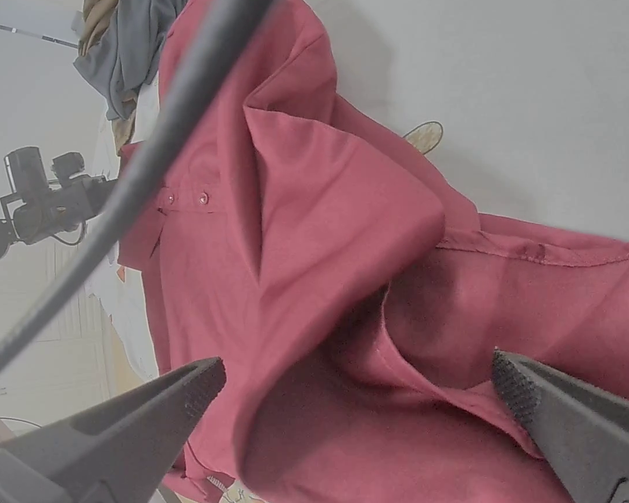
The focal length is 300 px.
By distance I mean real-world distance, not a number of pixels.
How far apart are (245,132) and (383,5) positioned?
4.99 inches

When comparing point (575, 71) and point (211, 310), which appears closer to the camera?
point (575, 71)

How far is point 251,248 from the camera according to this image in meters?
0.154

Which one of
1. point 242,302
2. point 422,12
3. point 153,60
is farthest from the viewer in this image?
point 153,60

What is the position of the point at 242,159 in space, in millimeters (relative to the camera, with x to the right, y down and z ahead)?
(-37, -46, 148)

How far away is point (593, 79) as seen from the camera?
0.083 m

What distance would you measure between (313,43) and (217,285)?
0.697 feet

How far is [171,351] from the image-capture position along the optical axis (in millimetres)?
310

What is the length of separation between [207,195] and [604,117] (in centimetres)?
29.7

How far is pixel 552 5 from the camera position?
0.088m

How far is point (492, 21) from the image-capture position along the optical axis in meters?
0.111

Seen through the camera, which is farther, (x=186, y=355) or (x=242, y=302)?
(x=186, y=355)

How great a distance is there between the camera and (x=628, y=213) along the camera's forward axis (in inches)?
3.16

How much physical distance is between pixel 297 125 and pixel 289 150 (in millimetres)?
12

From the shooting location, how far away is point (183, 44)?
0.801ft

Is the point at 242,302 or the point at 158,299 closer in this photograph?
the point at 242,302

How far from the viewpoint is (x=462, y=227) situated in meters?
0.120

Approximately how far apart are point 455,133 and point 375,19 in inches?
4.04

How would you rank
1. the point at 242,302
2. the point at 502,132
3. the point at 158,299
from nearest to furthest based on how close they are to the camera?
the point at 502,132 < the point at 242,302 < the point at 158,299

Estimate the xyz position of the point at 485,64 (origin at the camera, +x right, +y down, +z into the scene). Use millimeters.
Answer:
(83, -92, 116)

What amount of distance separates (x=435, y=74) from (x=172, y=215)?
0.323 m

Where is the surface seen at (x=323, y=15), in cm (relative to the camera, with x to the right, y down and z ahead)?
(0.2, -18.0, 19.0)

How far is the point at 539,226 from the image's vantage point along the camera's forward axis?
0.104 m
